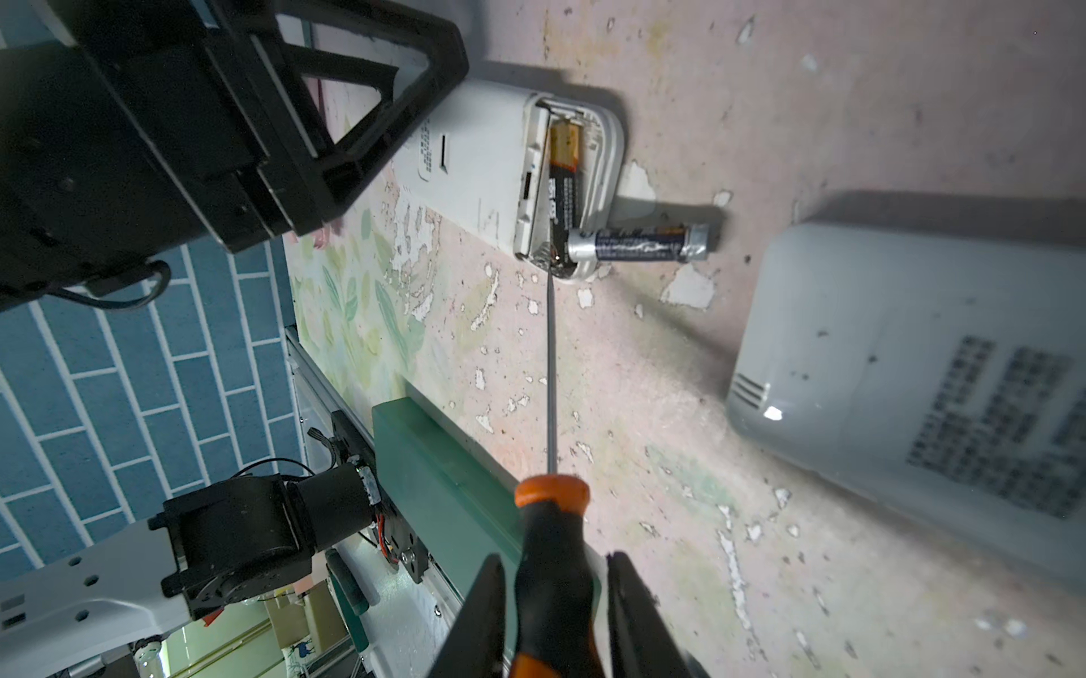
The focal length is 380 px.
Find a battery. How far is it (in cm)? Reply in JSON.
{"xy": [669, 243], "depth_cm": 11.1}
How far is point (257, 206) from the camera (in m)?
0.112
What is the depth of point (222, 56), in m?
0.095
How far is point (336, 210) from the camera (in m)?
0.119
